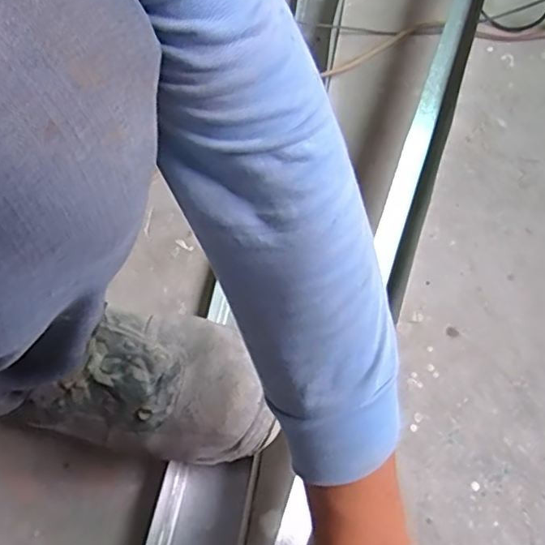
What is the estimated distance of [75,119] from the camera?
0.542ft

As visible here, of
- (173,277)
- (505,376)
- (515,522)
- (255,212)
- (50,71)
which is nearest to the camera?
(50,71)

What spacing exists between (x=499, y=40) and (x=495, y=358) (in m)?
0.508

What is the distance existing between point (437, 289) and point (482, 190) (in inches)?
5.98

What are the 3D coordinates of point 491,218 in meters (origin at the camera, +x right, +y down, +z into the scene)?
(0.256, -0.063, 0.613)

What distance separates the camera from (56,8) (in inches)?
6.05

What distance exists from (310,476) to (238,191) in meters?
0.171

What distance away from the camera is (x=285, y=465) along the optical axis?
49.7cm

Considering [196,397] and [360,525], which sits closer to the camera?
[360,525]

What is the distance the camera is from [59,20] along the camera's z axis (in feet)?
0.506

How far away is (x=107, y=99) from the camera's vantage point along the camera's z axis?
0.559 feet

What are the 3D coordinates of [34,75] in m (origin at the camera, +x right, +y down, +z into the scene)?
(-0.063, -0.053, 0.153)

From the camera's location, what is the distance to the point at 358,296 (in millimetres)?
293

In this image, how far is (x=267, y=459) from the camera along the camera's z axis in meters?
0.506

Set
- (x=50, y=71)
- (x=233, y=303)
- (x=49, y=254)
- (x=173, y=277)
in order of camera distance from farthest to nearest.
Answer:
(x=173, y=277) → (x=233, y=303) → (x=49, y=254) → (x=50, y=71)

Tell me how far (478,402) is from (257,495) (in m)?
0.215

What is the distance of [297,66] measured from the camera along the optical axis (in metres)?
0.250

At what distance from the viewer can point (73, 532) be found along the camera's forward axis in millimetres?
519

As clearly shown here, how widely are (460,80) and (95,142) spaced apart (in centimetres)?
58.1

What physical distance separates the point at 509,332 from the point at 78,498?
428mm

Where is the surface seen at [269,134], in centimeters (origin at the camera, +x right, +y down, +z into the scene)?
(-0.1, -6.3, 24.8)

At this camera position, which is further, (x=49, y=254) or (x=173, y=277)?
(x=173, y=277)

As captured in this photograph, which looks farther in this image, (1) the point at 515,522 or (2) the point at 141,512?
(2) the point at 141,512
